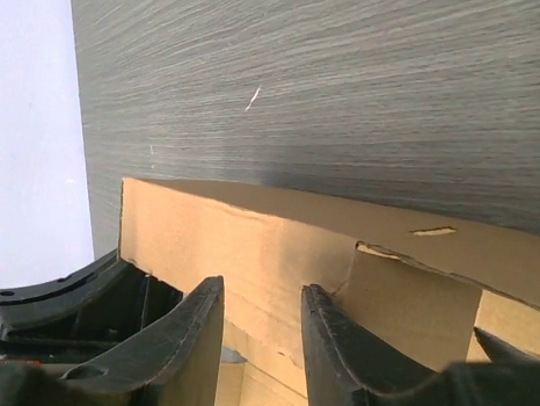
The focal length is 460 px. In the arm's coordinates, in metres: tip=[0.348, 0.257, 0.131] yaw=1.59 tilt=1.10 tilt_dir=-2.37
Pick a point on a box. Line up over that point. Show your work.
Box: pixel (395, 282)
Spot straight below the gripper: (293, 283)
Offset right in the image ≈ 0.030 m
Offset up in the image ≈ 0.004 m
Image right, in the arm's axes = (cos(yaw), sin(yaw)) = (cos(1.59), sin(1.59)) = (-0.019, 1.000)
Image up, in the arm's axes = (-sin(yaw), cos(yaw)) = (-1.000, -0.019)
Move = offset right * image right + offset up * image up = 0.030 * (-0.019, 1.000) + 0.004 * (-1.000, -0.019) = (-0.005, 0.030) m
New position = tip + move = (0.348, 0.257) + (-0.005, 0.030) = (0.343, 0.287) m
Distance to move = sqrt((-0.005)^2 + 0.030^2) = 0.030 m
Lined up before the move (within 0.02 m)? 0.030 >= 0.02, so no
